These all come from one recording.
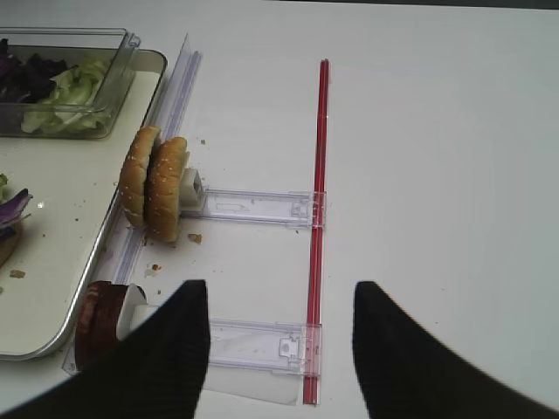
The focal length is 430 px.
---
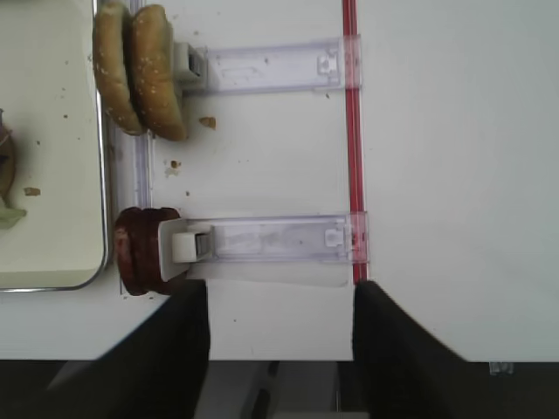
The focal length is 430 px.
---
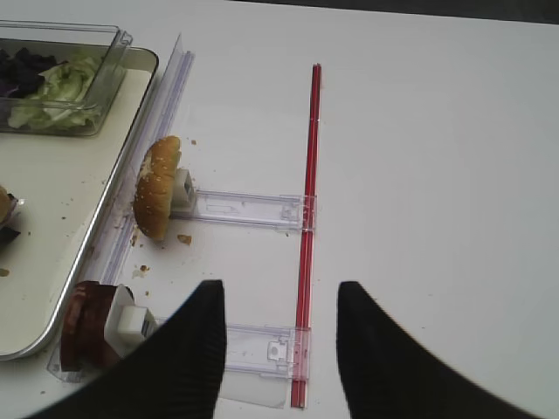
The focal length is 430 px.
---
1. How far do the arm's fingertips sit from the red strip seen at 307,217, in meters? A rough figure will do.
0.29 metres
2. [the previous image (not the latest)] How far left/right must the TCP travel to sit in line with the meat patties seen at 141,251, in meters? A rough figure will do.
0.09 metres to the left
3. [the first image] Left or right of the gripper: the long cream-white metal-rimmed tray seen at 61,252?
left
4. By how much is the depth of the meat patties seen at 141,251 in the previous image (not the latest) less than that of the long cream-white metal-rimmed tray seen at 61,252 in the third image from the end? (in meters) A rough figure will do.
0.10 metres
